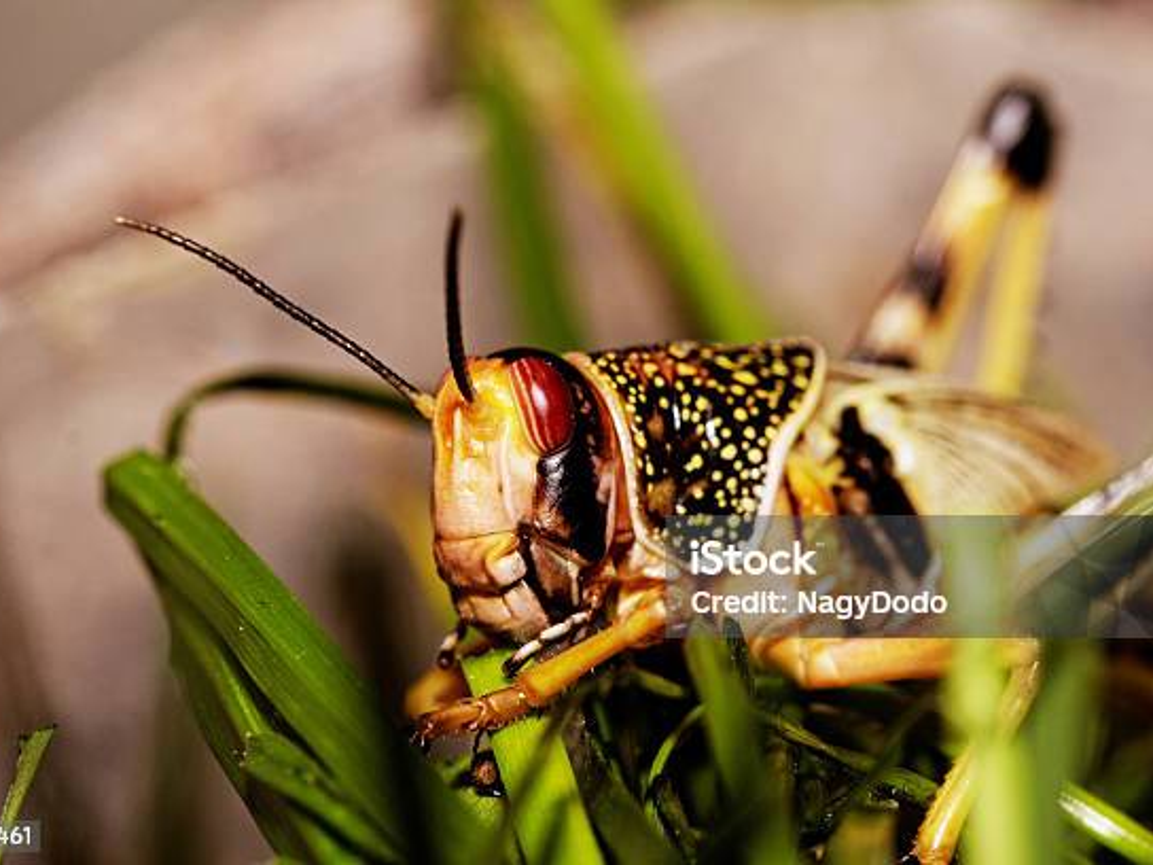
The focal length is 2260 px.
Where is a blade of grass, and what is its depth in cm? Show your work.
Location: (522, 204)
Endpoints: (467, 5), (556, 348)
Apparent span = sqrt((556 - 467)^2 + (348 - 5)^2) = 354 px
Actual span: about 1.4 cm
Depth = focal length * actual span / apparent span = 2260 * 1.4 / 354 = 8.9 cm
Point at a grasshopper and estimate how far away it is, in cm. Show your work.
Location: (730, 448)
Endpoints: (441, 550), (1026, 338)
Apparent span = sqrt((1026 - 441)^2 + (550 - 338)^2) = 622 px
Actual span: about 1.8 cm
Depth = focal length * actual span / apparent span = 2260 * 1.8 / 622 = 6.5 cm
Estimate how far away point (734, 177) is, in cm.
10.1
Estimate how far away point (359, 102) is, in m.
0.10
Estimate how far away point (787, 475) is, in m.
0.07
